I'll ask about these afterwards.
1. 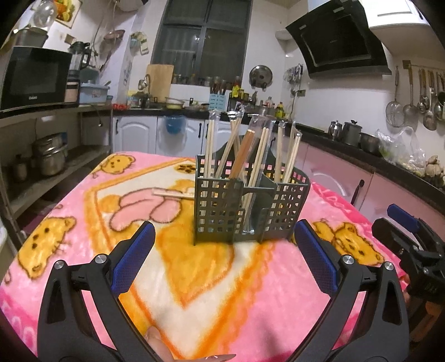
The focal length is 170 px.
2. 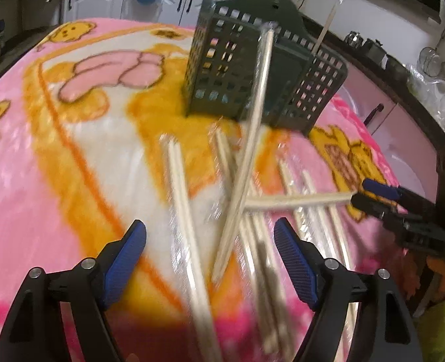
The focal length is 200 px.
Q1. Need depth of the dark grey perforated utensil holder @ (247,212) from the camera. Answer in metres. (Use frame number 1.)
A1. 0.262

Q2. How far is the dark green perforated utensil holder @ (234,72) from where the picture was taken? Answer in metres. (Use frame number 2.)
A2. 0.175

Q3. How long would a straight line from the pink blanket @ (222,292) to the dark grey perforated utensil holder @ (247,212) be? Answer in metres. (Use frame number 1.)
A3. 0.130

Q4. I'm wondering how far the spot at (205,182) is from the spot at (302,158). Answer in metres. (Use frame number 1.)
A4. 0.721

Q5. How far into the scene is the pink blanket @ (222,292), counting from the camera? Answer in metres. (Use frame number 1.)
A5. 0.171

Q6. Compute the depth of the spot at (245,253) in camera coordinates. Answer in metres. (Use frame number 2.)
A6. 0.130

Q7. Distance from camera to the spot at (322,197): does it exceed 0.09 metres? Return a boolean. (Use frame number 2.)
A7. true

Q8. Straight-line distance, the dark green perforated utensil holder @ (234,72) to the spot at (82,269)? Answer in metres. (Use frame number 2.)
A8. 0.192

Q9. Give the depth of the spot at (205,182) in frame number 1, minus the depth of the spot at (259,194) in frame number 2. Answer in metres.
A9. 0.053

